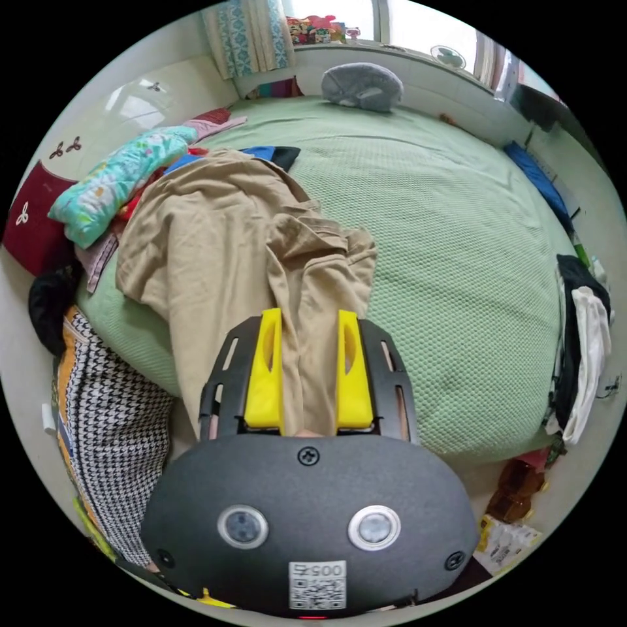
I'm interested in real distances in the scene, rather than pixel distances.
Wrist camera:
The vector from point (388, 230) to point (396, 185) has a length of 5.0 inches.
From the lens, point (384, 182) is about 10.5 inches away.
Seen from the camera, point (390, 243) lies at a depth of 9.0 inches.
